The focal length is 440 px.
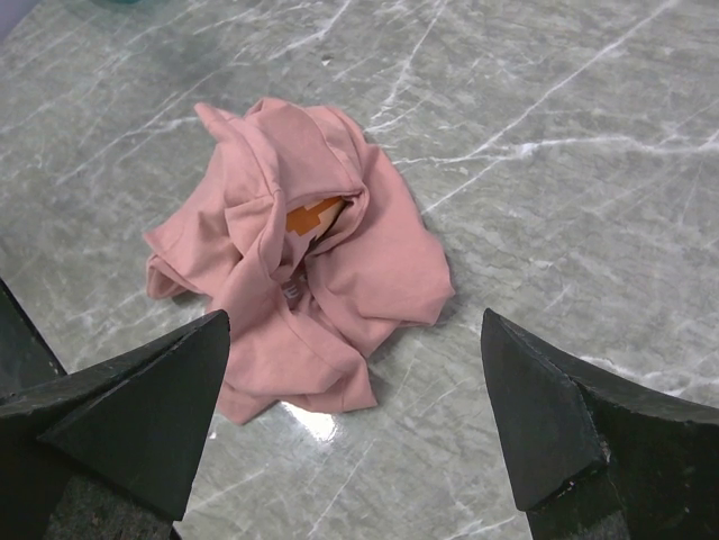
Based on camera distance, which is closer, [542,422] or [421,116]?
[542,422]

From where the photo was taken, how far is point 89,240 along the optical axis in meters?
0.481

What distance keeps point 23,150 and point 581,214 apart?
65.7 cm

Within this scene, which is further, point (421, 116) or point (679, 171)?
point (421, 116)

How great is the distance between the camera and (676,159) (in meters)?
0.343

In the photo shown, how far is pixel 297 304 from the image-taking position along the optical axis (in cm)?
34.0

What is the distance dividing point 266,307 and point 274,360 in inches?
1.54

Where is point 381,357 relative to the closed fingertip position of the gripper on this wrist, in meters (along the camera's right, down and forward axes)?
(0.016, 0.054, 0.208)

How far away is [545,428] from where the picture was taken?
9.4 centimetres

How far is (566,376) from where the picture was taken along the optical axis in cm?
9.0

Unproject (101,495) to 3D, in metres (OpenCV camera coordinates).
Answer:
(-0.049, 0.042, 0.080)

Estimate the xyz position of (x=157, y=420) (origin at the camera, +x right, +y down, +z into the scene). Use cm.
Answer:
(-4.8, 3.5, 10.0)

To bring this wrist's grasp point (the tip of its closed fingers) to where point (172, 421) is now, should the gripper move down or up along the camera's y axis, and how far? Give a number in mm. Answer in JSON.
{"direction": "down", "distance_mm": 19}

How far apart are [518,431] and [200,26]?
598 mm

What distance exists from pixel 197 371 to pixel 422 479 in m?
0.251

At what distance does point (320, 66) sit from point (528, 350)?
1.442ft

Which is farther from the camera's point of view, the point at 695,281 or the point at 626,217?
the point at 626,217

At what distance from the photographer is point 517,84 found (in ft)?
1.311

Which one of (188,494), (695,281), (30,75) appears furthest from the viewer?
(30,75)

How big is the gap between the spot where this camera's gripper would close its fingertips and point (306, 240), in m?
0.197

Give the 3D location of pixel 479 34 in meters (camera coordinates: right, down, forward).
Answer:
(0.108, -0.227, 0.427)

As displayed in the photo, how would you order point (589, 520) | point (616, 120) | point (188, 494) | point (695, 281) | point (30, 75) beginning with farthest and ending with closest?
point (30, 75), point (616, 120), point (695, 281), point (188, 494), point (589, 520)

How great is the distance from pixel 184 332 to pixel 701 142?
1.307 feet

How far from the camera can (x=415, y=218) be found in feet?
1.177

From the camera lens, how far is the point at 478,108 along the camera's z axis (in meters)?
0.402

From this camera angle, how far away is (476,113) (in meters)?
0.401

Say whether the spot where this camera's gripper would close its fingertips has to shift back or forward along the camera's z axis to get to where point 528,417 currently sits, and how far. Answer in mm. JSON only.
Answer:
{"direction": "back", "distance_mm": 45}
